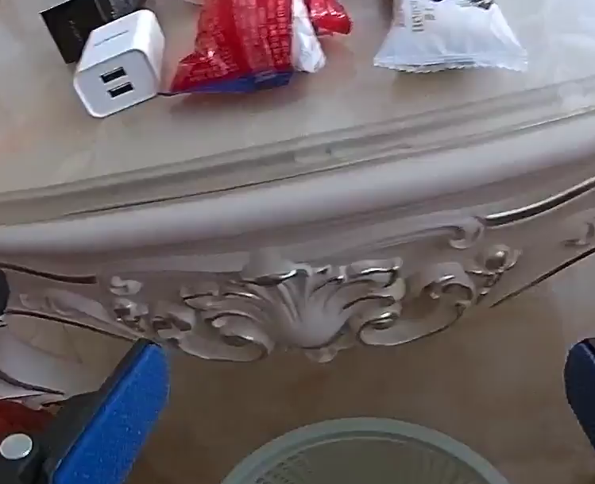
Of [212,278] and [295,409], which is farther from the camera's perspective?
[295,409]

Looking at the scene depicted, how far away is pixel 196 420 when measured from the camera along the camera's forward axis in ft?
1.99

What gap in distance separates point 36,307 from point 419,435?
0.30 meters

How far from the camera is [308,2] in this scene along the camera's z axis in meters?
0.17

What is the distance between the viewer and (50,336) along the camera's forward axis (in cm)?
74.2

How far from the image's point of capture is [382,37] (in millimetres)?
188

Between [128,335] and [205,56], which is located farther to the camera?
[128,335]

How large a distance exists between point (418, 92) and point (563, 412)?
19.54 inches

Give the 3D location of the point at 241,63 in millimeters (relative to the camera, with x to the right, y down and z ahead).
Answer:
(-22, -66, 173)

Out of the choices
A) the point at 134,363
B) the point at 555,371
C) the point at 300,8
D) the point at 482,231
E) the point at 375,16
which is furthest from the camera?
the point at 555,371

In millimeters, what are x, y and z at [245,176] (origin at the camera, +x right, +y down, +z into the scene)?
(-18, -22, 166)

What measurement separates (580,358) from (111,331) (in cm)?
31.6

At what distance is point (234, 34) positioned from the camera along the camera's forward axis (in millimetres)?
167

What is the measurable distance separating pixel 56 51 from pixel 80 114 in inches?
4.27

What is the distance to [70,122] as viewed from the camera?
212 millimetres

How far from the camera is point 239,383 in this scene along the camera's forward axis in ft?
2.04

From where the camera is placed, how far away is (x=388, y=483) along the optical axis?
0.42 m

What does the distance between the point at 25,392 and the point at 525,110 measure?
51.6 cm

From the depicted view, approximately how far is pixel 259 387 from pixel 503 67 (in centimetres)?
54.1

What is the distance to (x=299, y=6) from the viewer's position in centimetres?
16.1

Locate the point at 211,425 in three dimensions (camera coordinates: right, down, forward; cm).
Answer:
(-11.6, 23.8, 59.8)

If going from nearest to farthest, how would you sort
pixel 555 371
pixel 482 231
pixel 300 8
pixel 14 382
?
pixel 300 8
pixel 482 231
pixel 14 382
pixel 555 371

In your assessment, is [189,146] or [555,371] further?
[555,371]
